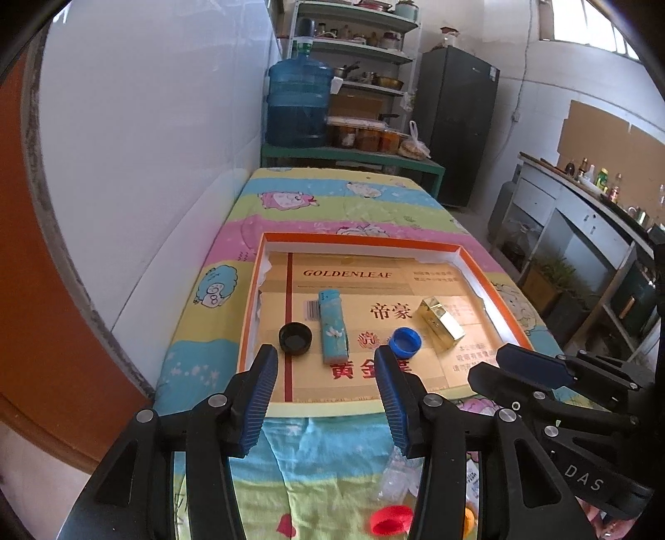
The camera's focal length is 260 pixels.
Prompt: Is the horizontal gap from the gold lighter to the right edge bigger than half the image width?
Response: no

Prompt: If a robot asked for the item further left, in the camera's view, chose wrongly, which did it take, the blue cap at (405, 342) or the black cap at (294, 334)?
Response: the blue cap

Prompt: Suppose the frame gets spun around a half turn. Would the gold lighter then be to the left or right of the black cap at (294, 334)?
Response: left

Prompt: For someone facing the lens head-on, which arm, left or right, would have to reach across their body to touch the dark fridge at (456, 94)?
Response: right

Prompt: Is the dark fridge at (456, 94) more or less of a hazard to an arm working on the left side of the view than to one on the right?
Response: less

